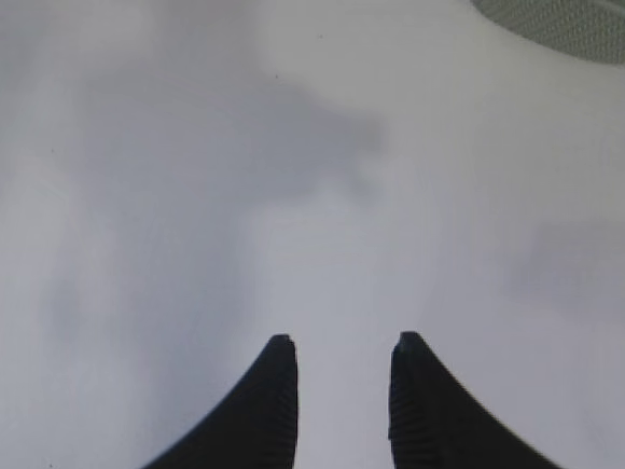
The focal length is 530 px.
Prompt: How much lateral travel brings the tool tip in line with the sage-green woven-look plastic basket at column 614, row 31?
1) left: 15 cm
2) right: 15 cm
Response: 2) right: 15 cm

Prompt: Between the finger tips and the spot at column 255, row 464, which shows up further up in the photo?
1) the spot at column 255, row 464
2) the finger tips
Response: 2) the finger tips

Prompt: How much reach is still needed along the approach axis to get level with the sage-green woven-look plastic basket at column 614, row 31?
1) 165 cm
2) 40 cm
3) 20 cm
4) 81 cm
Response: 3) 20 cm

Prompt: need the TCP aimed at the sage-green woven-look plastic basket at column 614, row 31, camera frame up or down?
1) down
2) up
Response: 2) up

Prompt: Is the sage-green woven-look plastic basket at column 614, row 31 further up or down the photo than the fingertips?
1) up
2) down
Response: 1) up

